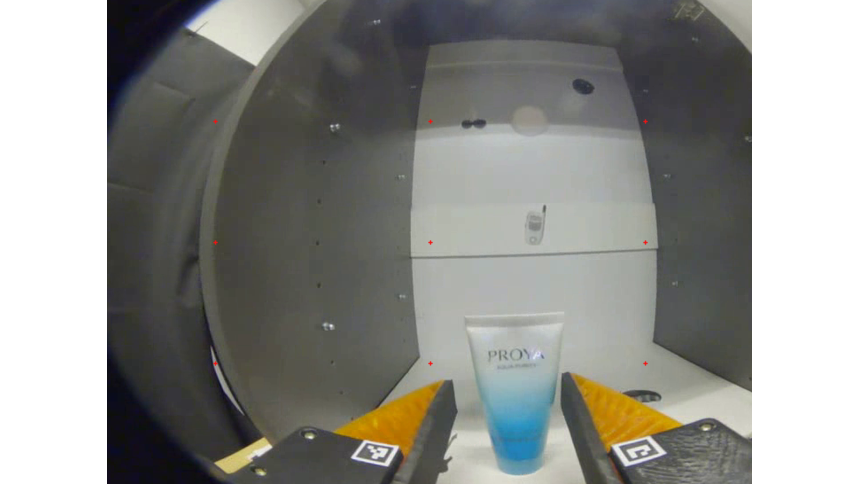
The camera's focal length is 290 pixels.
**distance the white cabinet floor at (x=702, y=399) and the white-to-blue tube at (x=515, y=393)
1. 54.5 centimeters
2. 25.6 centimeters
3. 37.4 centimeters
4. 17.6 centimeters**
4. 17.6 centimeters

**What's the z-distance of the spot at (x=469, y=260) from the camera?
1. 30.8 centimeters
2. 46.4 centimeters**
1. 30.8 centimeters

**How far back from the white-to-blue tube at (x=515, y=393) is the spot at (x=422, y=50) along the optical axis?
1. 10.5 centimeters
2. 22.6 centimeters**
2. 22.6 centimeters

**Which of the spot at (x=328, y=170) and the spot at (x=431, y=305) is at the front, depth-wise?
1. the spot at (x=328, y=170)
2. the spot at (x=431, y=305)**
1. the spot at (x=328, y=170)

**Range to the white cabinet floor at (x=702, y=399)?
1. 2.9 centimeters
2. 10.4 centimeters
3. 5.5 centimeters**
2. 10.4 centimeters

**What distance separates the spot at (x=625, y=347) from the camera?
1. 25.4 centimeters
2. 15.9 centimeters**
1. 25.4 centimeters

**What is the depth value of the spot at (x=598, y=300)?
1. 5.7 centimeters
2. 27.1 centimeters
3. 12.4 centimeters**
2. 27.1 centimeters

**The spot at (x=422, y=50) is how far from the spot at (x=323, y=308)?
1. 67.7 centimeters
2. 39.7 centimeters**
2. 39.7 centimeters

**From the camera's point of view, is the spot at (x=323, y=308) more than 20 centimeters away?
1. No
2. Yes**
1. No

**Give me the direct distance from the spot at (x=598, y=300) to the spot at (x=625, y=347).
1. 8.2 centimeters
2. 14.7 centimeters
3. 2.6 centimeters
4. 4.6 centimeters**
1. 8.2 centimeters

